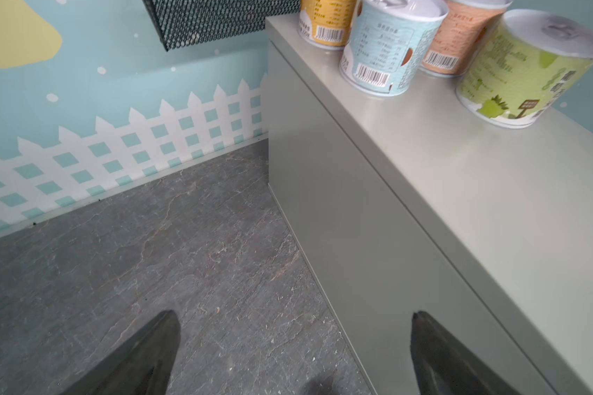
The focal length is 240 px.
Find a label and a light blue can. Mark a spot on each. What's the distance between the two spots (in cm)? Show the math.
Label: pixel (517, 78), depth ≈ 19.0 cm
Light blue can: pixel (398, 18), depth ≈ 17.9 cm
Offset across the image ≈ 10.9 cm
Depth offset = 19.0 - 17.9 = 1.1 cm
Total distance = √(offset across the image² + depth offset²) = √(10.9² + 1.1²) = 11.0 cm
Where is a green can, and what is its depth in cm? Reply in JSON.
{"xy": [540, 50], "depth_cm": 17.3}
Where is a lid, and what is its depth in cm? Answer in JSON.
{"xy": [414, 5], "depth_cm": 19.4}
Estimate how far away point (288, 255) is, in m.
0.497
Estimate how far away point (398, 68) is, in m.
0.206
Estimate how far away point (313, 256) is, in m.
0.434
